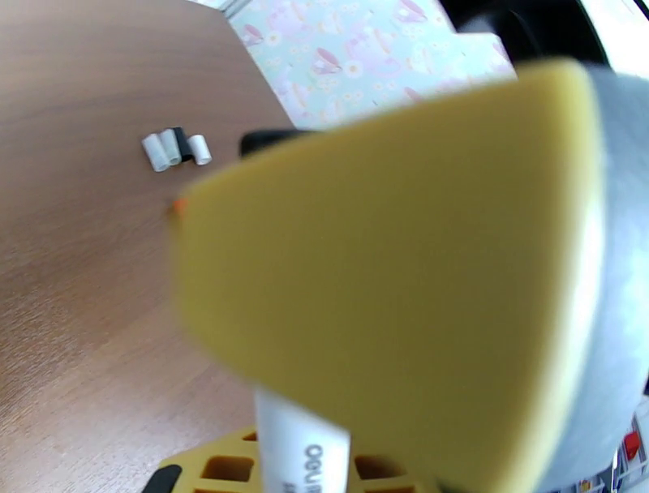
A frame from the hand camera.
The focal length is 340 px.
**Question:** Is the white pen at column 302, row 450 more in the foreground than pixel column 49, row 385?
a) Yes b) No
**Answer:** a)

